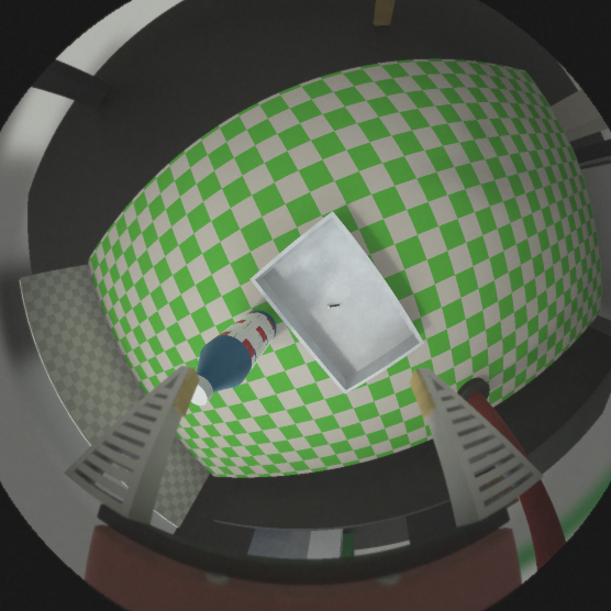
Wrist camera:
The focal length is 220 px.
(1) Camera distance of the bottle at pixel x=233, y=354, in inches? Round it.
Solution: 9 inches
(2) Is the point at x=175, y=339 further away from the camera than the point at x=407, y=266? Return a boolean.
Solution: true
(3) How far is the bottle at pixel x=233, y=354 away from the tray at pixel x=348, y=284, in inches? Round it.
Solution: 8 inches
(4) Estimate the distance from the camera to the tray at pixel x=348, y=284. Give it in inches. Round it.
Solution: 14 inches
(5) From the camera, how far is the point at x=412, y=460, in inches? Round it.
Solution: 17 inches
